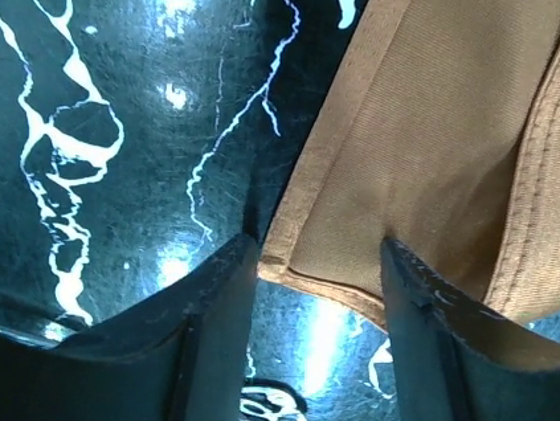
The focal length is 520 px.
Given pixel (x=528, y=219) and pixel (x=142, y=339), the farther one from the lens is pixel (x=528, y=219).
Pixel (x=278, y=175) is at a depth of 14 cm.
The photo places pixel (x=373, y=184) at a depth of 14 cm.
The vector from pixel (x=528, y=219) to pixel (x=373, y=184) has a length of 4 cm.
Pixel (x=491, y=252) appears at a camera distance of 14 cm.
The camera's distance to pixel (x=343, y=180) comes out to 14 cm.
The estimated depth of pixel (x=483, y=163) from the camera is 13 cm.
